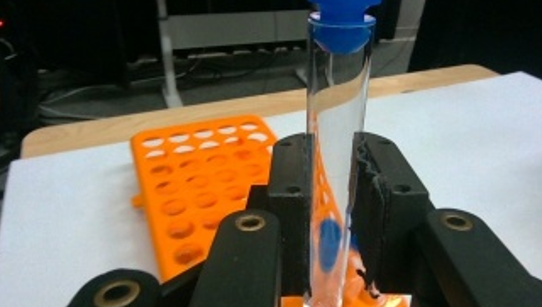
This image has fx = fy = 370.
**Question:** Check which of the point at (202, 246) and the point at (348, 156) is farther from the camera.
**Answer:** The point at (202, 246)

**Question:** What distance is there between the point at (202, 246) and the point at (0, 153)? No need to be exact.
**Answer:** Approximately 140 centimetres

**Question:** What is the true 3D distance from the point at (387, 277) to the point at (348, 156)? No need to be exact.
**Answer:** Approximately 3 centimetres

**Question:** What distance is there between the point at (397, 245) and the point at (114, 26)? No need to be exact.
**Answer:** Approximately 166 centimetres

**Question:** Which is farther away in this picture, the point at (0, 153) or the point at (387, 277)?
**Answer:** The point at (0, 153)

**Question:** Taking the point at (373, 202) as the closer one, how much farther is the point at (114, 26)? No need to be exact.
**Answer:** Approximately 143 centimetres

